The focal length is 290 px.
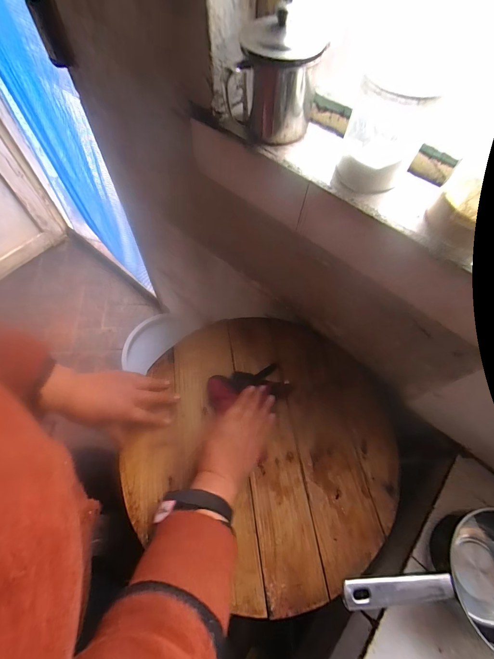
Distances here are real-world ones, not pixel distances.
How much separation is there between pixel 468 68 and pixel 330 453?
89.3cm

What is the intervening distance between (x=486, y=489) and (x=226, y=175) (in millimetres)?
653

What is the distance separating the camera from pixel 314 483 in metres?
0.458

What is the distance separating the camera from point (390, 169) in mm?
310

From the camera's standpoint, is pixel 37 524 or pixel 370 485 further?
pixel 370 485

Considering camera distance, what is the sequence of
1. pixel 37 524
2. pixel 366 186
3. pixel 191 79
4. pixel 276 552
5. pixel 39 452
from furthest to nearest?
1. pixel 276 552
2. pixel 191 79
3. pixel 366 186
4. pixel 39 452
5. pixel 37 524

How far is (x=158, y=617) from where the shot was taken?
0.242m

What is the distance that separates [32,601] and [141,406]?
0.296 meters

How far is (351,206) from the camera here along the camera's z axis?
0.334 m

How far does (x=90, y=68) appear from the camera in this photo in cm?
47.4

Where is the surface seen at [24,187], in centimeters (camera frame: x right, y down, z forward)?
(-94.8, -60.7, 123.3)

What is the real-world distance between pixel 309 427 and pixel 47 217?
1546mm

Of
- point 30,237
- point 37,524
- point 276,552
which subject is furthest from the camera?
point 30,237

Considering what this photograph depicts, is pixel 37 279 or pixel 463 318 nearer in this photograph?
pixel 463 318

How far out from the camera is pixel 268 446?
470mm

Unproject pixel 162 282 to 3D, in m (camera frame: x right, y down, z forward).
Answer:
(-0.292, -0.161, 0.992)

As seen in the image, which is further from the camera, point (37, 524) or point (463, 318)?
point (463, 318)

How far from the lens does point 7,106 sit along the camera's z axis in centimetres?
103.2

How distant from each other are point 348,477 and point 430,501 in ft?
0.469

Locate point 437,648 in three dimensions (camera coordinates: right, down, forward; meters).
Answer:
(0.254, 0.425, 0.385)

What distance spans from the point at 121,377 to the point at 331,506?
0.383 m

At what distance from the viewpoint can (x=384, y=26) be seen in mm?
564

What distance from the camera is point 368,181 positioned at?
32.7 centimetres
